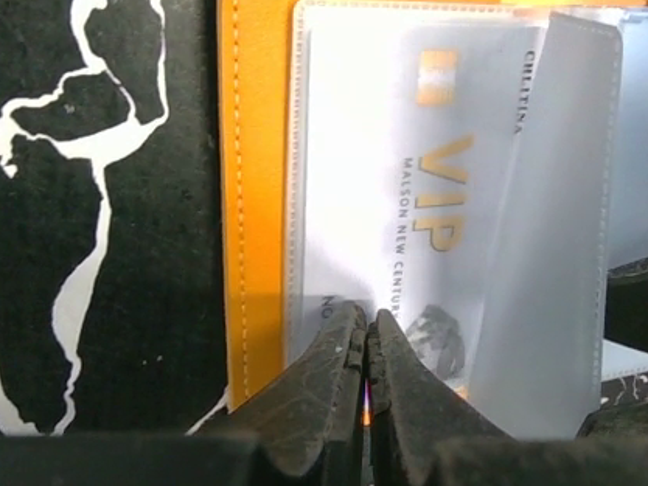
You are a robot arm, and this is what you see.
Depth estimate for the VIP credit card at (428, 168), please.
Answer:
Looks like 14.4 centimetres.
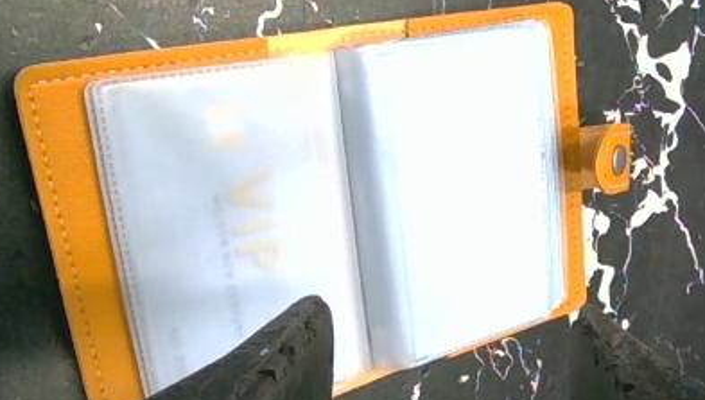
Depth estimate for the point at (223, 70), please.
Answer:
Looks like 19.4 centimetres.
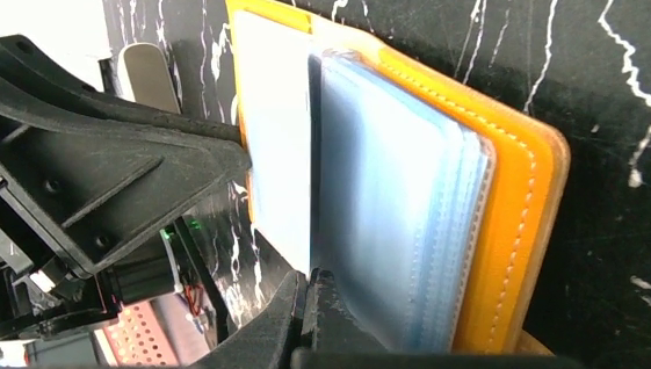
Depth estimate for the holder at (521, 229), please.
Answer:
Looks like 8.2 centimetres.
